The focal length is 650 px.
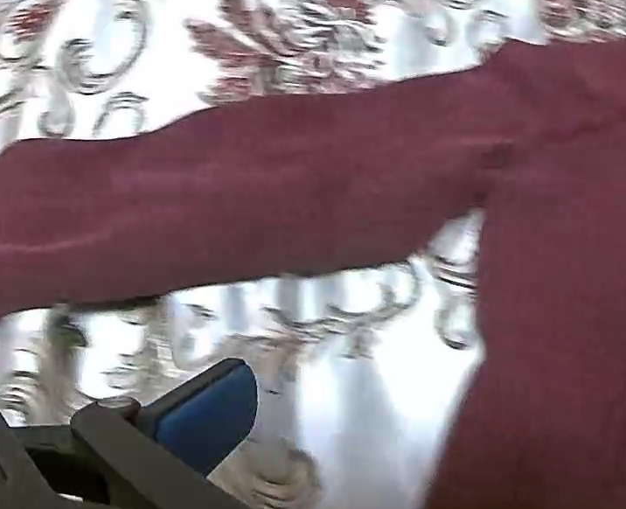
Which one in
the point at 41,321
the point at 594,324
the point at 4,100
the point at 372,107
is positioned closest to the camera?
the point at 41,321

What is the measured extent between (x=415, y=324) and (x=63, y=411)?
17.2 centimetres

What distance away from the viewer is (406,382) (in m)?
0.295

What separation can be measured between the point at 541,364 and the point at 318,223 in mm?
132

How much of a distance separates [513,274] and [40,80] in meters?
0.279

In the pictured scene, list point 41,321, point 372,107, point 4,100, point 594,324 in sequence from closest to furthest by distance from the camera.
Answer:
point 41,321 → point 594,324 → point 4,100 → point 372,107

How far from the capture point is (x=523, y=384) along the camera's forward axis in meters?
0.275

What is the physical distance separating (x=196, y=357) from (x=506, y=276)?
16.1 centimetres

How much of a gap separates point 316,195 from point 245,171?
0.039 metres

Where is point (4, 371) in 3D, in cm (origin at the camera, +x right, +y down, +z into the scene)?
(-12.8, 4.8, 24.3)

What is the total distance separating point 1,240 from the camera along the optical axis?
0.266 metres

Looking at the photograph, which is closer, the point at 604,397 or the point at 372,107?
the point at 604,397

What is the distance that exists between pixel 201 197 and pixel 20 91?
12.8cm

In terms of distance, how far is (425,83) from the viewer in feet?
1.373

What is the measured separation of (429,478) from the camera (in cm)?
24.9

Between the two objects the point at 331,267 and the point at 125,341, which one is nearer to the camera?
the point at 125,341

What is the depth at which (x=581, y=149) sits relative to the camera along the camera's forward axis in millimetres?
373

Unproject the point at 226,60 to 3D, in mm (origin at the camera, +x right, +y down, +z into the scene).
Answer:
(-53, -111, 370)

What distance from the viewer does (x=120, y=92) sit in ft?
1.150

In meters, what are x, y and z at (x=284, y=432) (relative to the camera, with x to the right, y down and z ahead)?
(-0.014, 0.076, 0.273)

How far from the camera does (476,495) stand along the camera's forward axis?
23.8cm

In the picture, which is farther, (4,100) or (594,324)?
(4,100)

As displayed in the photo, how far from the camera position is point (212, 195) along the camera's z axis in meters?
0.318
